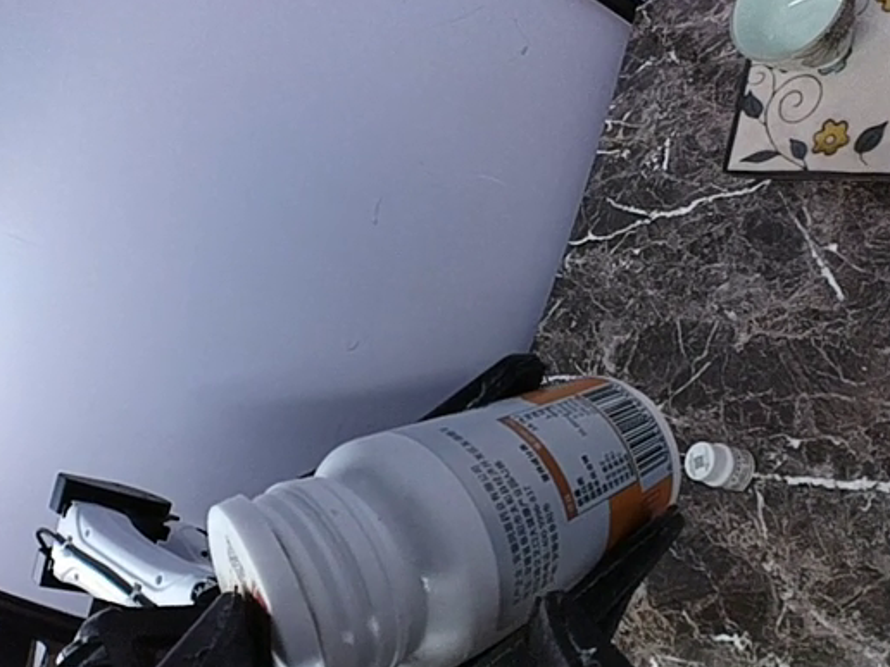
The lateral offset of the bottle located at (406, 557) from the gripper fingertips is 0.2 cm to the right.
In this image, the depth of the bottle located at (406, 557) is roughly 9.4 cm.
